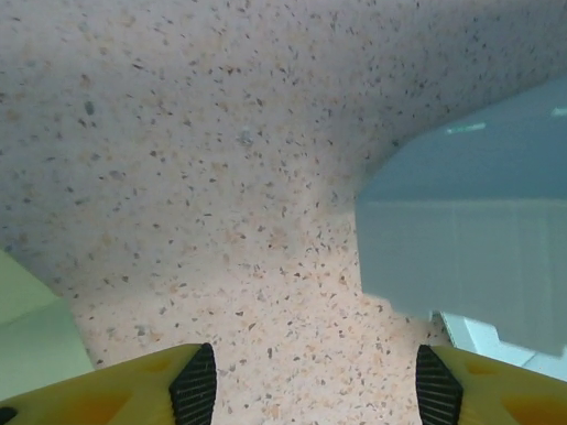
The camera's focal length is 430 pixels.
### How far off is the spot at pixel <124, 236> from whoever took this picture (cm)?
17.2 cm

### Between the spot at pixel <89, 39> and the spot at pixel <510, 94>, which is at greater depth?
the spot at pixel <510, 94>

### Need depth of the spot at pixel <297, 294> from the camera. (in cm)
19.4 cm

### The spot at pixel <222, 318> further away than the spot at pixel <511, 174>?
yes

### At what distance from the camera does the spot at pixel <331, 312> appear (cm)?
19.9 cm

